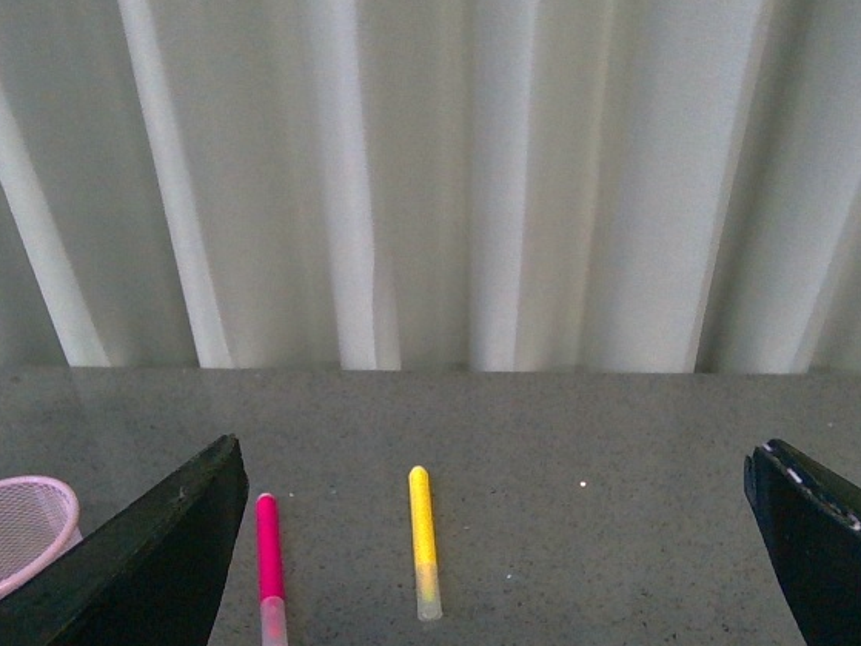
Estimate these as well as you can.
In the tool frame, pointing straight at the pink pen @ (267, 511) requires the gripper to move down.
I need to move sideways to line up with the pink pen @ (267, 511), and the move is 13.9 cm to the left.
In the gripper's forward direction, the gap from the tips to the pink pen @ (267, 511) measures 25.6 cm.
